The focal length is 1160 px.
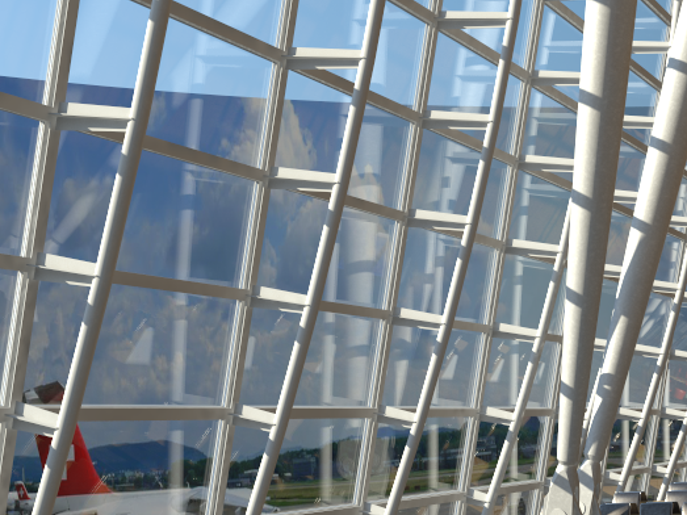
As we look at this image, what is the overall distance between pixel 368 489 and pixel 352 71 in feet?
15.3

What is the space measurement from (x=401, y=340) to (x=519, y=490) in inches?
178

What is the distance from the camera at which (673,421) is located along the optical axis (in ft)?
76.2

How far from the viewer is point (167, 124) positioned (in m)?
9.68

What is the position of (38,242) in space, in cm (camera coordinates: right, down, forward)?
(-225, -11, 850)

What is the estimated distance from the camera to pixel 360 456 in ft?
42.5

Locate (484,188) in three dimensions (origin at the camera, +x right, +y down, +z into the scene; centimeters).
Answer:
(152, -74, 1263)

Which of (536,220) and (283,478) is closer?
(283,478)

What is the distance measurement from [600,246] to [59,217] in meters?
7.02

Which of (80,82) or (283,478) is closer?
(80,82)

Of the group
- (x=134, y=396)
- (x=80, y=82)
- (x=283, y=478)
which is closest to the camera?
(x=80, y=82)

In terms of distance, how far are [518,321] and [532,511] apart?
3.26 meters

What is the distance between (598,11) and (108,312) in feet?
22.5

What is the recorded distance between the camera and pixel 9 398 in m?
8.49

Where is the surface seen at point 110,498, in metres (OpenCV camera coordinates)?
(-1.95, 2.02, 9.55)

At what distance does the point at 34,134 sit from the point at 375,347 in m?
5.53

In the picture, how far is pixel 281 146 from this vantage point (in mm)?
11076

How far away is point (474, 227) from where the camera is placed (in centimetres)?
1262

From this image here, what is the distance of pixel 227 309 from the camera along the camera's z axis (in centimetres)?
1063

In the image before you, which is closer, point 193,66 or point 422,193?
point 193,66

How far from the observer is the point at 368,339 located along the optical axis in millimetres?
12824

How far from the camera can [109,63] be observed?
29.7 feet

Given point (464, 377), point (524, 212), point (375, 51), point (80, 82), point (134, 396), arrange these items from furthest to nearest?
point (524, 212)
point (464, 377)
point (375, 51)
point (134, 396)
point (80, 82)
